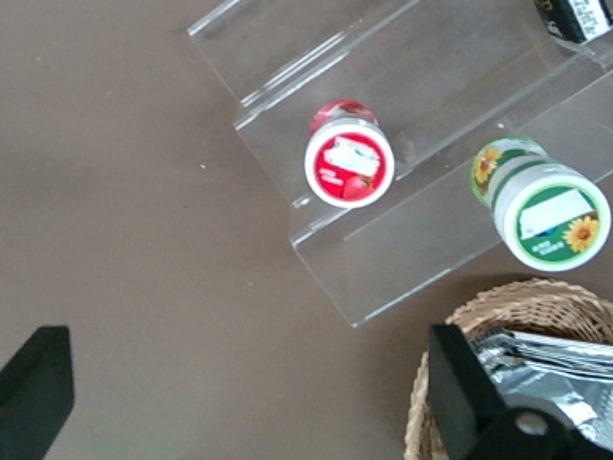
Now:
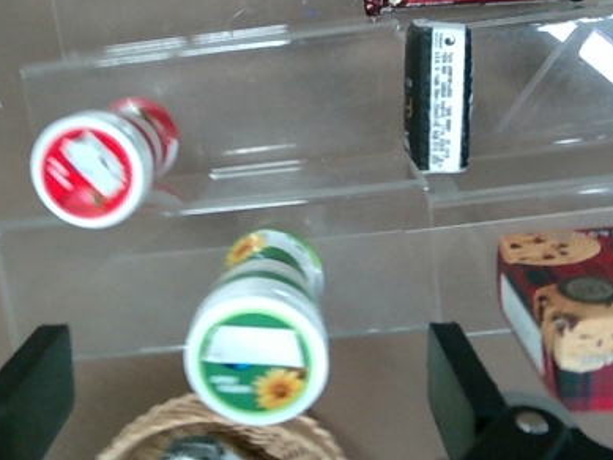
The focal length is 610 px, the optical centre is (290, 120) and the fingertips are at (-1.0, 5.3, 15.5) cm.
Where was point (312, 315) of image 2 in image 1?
[578, 174]
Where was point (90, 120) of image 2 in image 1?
[335, 128]
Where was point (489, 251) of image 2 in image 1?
out of view
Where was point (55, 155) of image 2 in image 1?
[322, 165]
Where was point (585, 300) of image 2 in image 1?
out of view
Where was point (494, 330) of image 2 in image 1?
out of view
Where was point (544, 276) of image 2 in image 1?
out of view
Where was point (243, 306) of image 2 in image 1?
[531, 190]
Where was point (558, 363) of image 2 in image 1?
out of view
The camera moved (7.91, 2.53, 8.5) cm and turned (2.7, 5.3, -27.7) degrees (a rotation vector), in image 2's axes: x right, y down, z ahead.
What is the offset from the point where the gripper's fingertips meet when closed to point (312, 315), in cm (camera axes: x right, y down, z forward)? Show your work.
Same point in image 1: (578, 174)
Lens distortion: small
Corrected for the turn = (578, 174) rotated by (-2.7, -5.3, 27.7) degrees = (454, 311)
Disparity in x = 454 - 312 = 142 px
Pixels from centre = 454 - 290 = 164 px
Depth = (focal length * move right - pixels from centre * move ahead) / disparity = (610 * 7.91 - 164 * 8.5) / 142 = (4825.1 - 1394) / 142 = 3431.1 / 142 = 24.2 cm
Right of the camera = (x - centre x) * depth / focal length = (312 - 290) * 24.2 / 610 = 0.9 cm
Down from the camera = (y - centre y) * depth / focal length = (315 - 120) * 24.2 / 610 = 7.7 cm
From the fingertips = (right, down, depth) - fingertips = (0.9, 7.7, 24.2) - (-1.0, 5.3, 15.5) = (1.9, 2.4, 8.7) cm
If I closed now, would that point be between the fingertips? no
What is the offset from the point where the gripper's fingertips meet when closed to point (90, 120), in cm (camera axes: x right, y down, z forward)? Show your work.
Same point in image 1: (335, 128)
Lens distortion: small
Corrected for the turn = (335, 128) rotated by (-2.7, -5.3, 27.7) degrees = (265, 162)
Disparity in x = 265 - 90 = 175 px
Pixels from centre = 265 - 290 = -25 px
Depth = (focal length * move right - pixels from centre * move ahead) / disparity = (610 * 7.91 - (-25) * 8.5) / 175 = (4825.1 - (-212.5)) / 175 = 5037.6 / 175 = 28.8 cm
Right of the camera = (x - centre x) * depth / focal length = (90 - 290) * 28.8 / 610 = -9.4 cm
Down from the camera = (y - centre y) * depth / focal length = (120 - 120) * 28.8 / 610 = 0.0 cm
From the fingertips = (right, down, depth) - fingertips = (-9.4, 0.0, 28.8) - (-1.0, 5.3, 15.5) = (-8.4, -5.3, 13.3) cm
If I closed now, would that point be between the fingertips? no
